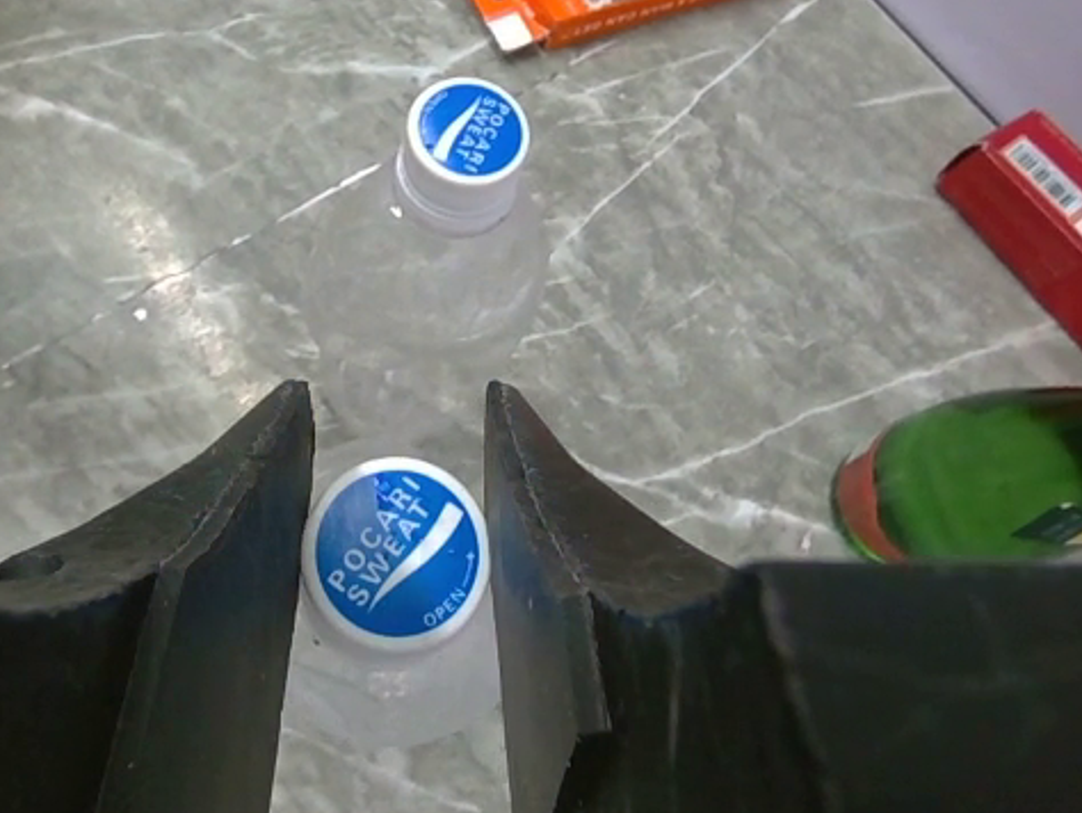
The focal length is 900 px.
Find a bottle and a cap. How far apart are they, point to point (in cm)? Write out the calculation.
Bottle: at (1012, 471), depth ≈ 31.0 cm
Cap: at (393, 562), depth ≈ 12.9 cm
Gap in the image plane ≈ 21.0 cm
Depth gap = 31.0 - 12.9 = 18.1 cm
Total distance = √(gap in the image plane² + depth gap²) = √(21.0² + 18.1²) = 27.7 cm
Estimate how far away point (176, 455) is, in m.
0.378
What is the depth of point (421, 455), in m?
0.391
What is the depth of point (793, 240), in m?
0.458
